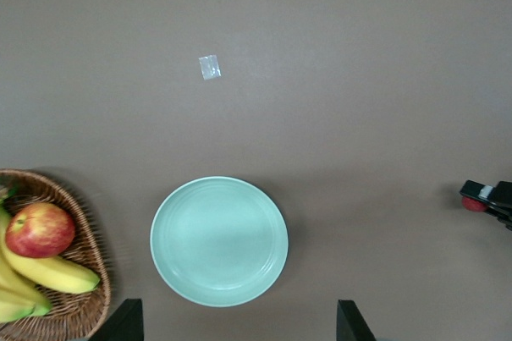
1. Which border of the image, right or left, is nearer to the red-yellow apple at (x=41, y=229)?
Left.
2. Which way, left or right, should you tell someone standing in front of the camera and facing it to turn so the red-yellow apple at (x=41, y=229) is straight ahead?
Right.
